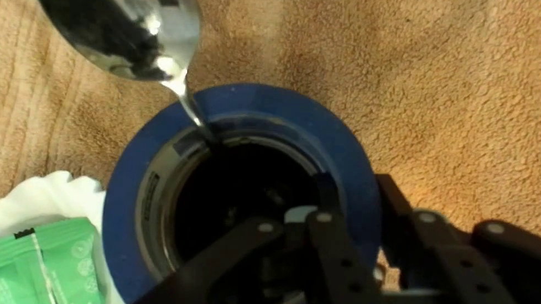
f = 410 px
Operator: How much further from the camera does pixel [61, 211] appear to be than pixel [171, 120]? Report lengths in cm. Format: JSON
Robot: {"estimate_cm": 7.9}
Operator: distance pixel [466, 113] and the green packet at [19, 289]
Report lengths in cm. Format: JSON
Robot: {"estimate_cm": 28.0}
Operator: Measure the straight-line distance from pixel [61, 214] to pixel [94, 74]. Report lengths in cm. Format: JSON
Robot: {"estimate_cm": 9.1}
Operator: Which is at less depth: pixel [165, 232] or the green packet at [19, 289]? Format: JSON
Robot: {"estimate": "pixel [165, 232]"}
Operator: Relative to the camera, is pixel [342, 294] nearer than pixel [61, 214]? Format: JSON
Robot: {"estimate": true}
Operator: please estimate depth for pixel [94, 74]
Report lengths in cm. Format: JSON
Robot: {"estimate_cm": 26.6}
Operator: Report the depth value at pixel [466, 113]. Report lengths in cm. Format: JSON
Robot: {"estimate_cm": 25.4}
